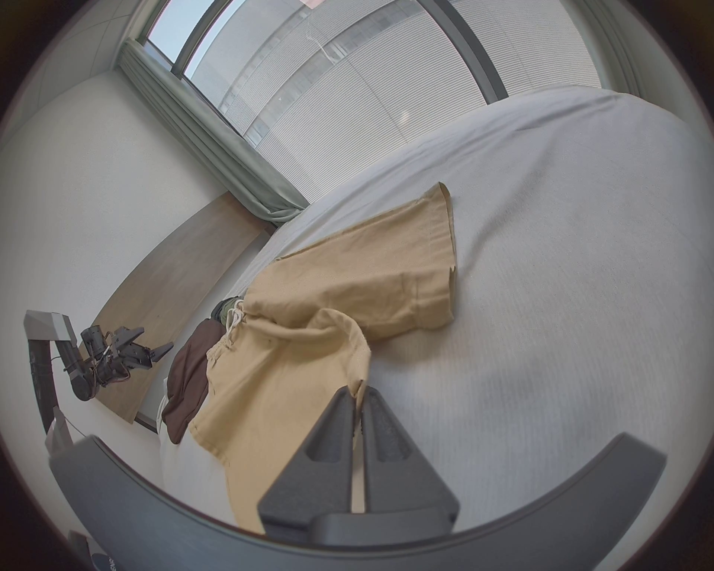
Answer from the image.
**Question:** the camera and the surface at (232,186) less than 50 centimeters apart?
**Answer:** Nope

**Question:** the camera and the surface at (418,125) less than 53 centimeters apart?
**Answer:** Nope

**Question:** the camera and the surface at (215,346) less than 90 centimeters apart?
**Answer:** Yep

